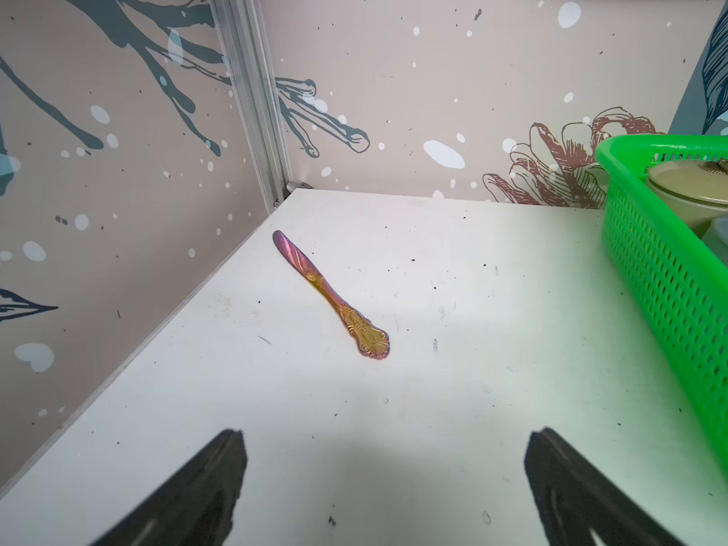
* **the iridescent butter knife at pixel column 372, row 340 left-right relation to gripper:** Left
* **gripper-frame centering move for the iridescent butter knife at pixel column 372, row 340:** Left by 0.5 in, down by 3.0 in
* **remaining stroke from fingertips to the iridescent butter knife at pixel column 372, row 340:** 5.4 in
